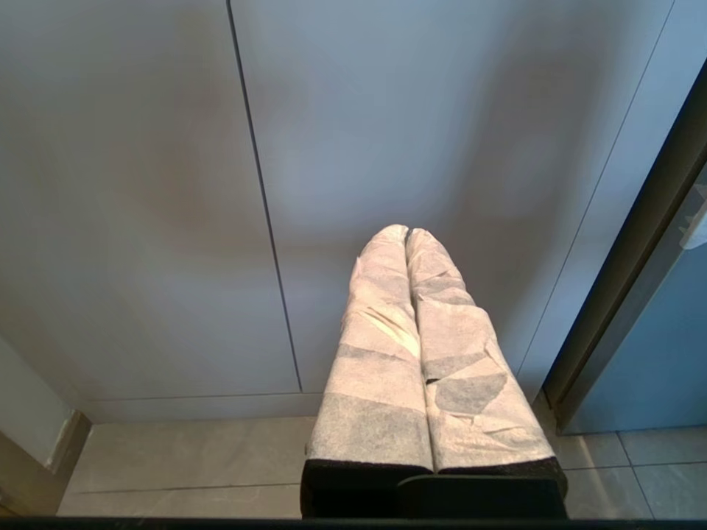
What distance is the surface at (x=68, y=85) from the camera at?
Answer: 52.1 cm.
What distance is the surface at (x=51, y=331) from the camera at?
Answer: 82.2 cm.
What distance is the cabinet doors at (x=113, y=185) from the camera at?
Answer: 61.6 cm.
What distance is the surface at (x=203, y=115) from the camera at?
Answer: 55.6 cm.
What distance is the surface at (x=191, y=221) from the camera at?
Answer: 66.9 cm.
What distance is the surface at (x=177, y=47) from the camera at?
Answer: 50.0 cm.
